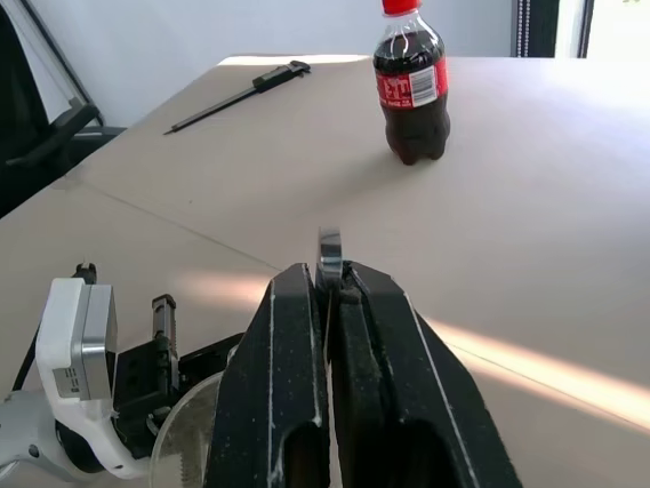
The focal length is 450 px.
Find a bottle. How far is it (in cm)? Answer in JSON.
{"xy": [411, 73], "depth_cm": 35.2}
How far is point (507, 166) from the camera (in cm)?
37.5
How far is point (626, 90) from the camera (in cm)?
39.3
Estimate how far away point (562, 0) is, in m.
0.593
